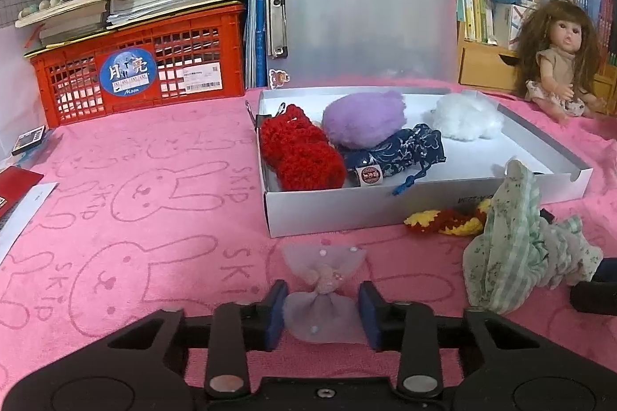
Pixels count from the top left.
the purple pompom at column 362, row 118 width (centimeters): 6.7
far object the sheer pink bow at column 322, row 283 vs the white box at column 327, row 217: white box
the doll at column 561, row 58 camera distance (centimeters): 44.5
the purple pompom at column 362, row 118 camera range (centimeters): 24.5
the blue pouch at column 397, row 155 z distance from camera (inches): 9.9
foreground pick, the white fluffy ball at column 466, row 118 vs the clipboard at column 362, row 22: white fluffy ball
